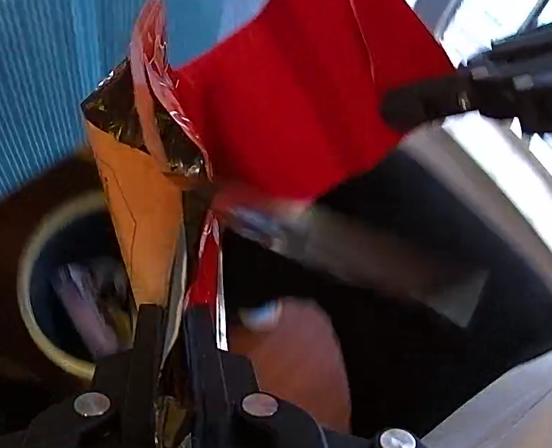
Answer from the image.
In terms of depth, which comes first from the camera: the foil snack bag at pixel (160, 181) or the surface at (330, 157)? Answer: The foil snack bag at pixel (160, 181), by the look of it.
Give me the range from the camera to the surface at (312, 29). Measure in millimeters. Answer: Maybe 181 millimeters.
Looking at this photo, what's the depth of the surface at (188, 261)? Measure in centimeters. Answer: About 12.1 centimeters.
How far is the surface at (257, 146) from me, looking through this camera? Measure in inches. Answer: It's 8.2 inches away.
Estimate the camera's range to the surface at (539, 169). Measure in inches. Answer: It's 27.9 inches away.
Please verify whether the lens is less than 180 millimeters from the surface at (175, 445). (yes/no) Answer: Yes.
